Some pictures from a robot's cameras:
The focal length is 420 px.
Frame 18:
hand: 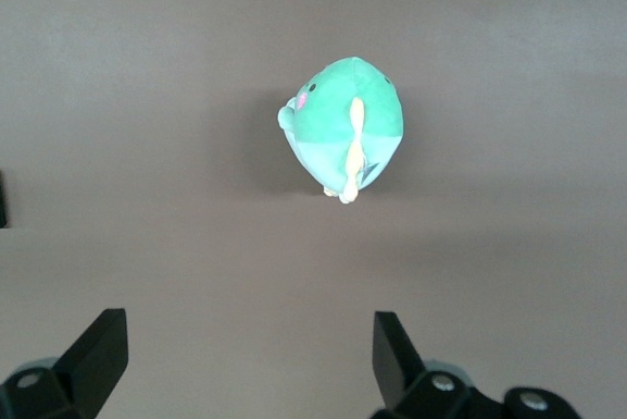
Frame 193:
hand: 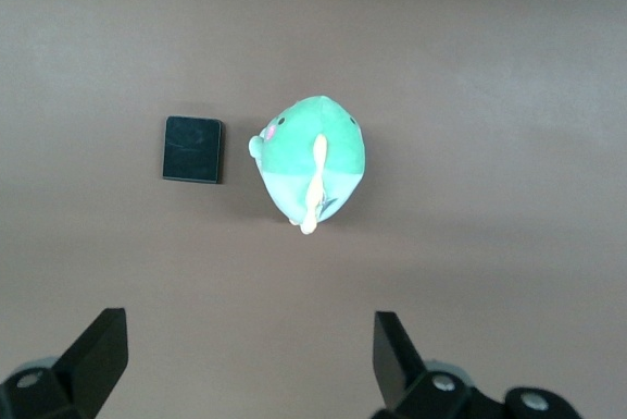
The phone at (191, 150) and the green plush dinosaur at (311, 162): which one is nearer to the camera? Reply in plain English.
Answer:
Looking at the phone at (191, 150) and the green plush dinosaur at (311, 162), the camera sits closer to the green plush dinosaur.
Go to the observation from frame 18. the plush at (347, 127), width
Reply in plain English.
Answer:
The real width of the plush at (347, 127) is roughly 11.2 centimeters.
